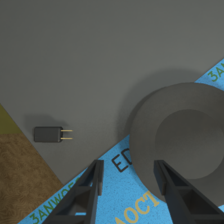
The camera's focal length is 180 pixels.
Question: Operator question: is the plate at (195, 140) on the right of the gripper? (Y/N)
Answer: Y

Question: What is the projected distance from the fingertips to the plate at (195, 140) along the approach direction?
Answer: 16.1cm

